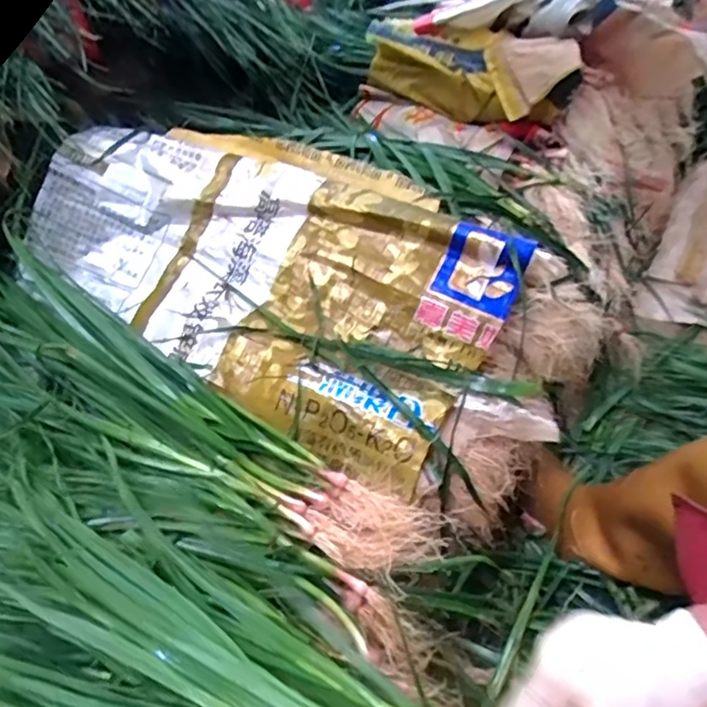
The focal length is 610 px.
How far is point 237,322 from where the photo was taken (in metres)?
0.727

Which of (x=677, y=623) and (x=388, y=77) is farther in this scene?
(x=388, y=77)

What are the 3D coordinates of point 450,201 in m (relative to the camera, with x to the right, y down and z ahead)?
(0.126, -0.199, 0.799)

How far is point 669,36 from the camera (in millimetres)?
886

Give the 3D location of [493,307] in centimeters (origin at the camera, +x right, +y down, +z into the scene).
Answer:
(16.4, -5.3, 71.5)

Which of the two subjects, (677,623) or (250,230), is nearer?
(677,623)

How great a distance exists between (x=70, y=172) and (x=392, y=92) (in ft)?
1.773

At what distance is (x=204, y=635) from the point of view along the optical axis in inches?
17.55

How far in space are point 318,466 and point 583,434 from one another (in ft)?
1.590

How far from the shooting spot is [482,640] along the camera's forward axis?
69.1 centimetres

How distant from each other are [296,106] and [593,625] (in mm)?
915

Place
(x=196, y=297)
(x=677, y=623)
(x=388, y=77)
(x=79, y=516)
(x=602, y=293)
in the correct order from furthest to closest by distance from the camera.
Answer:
(x=388, y=77), (x=602, y=293), (x=196, y=297), (x=79, y=516), (x=677, y=623)

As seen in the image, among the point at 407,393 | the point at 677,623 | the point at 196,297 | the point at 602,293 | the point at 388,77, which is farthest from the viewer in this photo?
the point at 388,77

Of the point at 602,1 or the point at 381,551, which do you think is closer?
the point at 381,551

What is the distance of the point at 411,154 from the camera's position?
0.865m

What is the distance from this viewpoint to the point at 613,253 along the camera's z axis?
88.9 centimetres

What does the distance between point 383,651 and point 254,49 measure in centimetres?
84.2

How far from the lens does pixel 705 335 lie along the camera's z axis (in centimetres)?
104.4

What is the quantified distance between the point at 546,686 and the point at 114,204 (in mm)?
715

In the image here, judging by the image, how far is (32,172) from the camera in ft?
2.430

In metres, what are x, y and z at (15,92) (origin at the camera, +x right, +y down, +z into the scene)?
(-0.383, -0.296, 0.697)

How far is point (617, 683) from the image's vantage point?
1.113ft

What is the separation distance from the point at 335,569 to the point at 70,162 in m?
0.591
